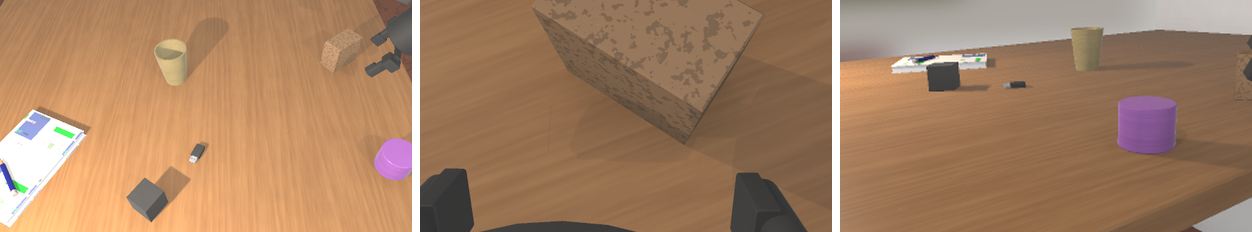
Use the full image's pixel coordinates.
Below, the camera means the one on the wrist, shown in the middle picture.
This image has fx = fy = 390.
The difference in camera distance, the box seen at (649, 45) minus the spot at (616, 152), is -56 mm.
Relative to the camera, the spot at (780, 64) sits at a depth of 186 mm.
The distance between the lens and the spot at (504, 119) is 187 mm.
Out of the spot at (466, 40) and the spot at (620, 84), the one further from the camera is the spot at (466, 40).
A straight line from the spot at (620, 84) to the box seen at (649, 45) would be 30 mm long.
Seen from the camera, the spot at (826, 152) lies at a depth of 175 mm.
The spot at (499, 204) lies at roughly 178 mm from the camera.
